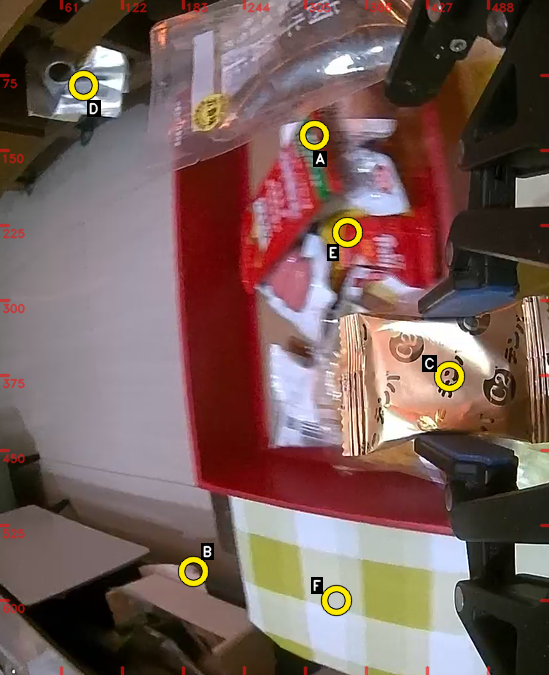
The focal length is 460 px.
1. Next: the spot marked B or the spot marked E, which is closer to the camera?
The spot marked E
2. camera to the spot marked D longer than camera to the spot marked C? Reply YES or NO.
YES
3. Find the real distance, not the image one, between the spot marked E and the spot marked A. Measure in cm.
~6.1 centimeters
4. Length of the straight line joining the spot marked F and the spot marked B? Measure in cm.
~39.9 centimeters
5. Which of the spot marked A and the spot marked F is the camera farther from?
The spot marked F
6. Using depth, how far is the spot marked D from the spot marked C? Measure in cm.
~85.7 centimeters
